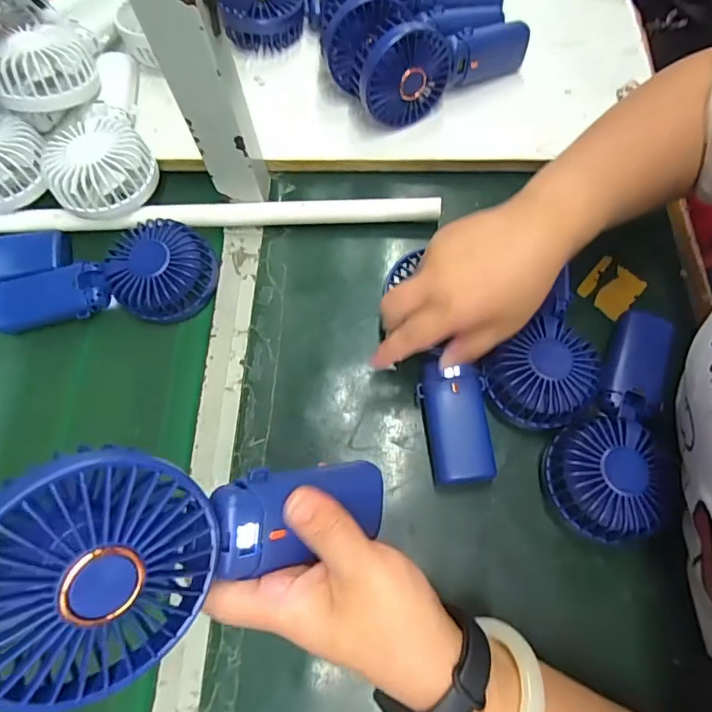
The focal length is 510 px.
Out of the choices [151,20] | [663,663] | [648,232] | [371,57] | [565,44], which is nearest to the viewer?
[151,20]

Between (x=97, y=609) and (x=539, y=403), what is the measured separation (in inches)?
11.52

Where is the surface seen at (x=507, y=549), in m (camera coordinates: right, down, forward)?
(0.111, 0.140, 0.372)

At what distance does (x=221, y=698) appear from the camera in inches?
13.65

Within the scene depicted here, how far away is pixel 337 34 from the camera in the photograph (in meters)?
0.43

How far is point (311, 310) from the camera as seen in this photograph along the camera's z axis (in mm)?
442

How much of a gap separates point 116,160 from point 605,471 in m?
0.45

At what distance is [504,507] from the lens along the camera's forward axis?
38.1 centimetres

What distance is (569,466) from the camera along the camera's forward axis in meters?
0.35

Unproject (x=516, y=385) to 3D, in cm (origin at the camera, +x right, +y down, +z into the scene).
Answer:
(12.0, 2.1, 37.2)

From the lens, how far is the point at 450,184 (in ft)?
1.60

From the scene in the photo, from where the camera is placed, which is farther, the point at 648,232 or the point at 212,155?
the point at 648,232

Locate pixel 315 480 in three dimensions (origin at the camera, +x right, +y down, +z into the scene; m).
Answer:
(-0.020, 0.064, 0.267)

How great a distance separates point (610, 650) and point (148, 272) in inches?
17.34

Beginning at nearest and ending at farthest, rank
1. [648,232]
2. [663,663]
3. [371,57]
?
[663,663], [371,57], [648,232]

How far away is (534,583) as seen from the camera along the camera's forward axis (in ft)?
1.19

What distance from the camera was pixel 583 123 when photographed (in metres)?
0.47

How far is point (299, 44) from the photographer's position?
522mm

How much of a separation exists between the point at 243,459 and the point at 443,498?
0.15 meters

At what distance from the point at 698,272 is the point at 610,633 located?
0.31m

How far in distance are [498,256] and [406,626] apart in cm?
21.7

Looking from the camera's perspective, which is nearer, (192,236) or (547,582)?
(547,582)
